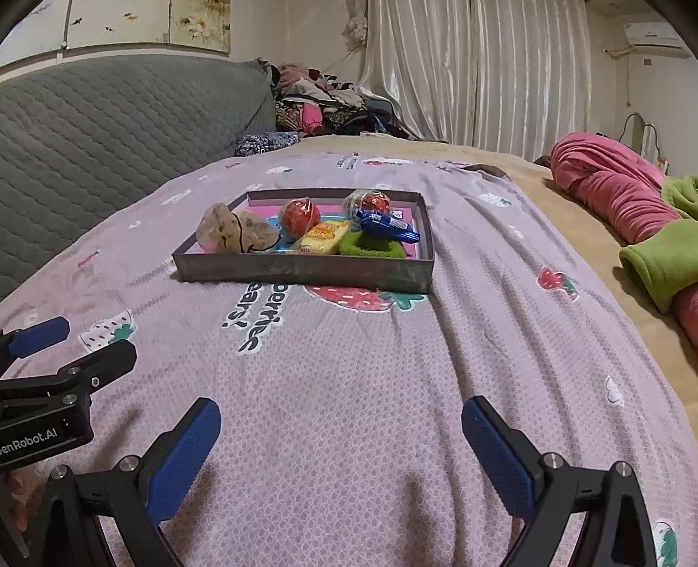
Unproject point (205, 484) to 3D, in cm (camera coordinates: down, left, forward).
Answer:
(10.5, 7.7, 11.5)

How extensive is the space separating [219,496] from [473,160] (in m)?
1.222

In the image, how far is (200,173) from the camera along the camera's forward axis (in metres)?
0.774

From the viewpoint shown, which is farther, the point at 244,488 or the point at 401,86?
the point at 401,86

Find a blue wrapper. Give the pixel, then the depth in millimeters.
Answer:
[389,223], 326 millimeters

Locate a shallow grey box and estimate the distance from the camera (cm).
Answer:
(298,268), 29.7 cm

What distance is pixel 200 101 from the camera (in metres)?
0.943

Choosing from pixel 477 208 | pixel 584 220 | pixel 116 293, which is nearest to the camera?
pixel 116 293

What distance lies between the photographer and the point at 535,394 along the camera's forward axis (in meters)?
0.161

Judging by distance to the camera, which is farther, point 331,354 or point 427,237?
point 427,237

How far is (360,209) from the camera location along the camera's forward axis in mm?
374

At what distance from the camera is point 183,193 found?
0.621 meters

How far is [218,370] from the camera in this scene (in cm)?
19.3

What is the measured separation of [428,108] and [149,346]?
8.888ft

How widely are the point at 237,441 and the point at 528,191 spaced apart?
83.8 centimetres

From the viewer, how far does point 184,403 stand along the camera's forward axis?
164mm

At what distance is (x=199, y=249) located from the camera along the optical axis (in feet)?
1.187

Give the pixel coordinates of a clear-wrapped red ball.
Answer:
(370, 202)

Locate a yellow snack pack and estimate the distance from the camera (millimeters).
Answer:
[324,233], 332 millimeters

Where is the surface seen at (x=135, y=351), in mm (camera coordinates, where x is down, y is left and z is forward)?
(36, 123, 132)

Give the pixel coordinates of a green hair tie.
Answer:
(372, 245)

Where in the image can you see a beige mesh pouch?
(232, 230)

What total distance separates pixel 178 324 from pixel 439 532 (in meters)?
0.267
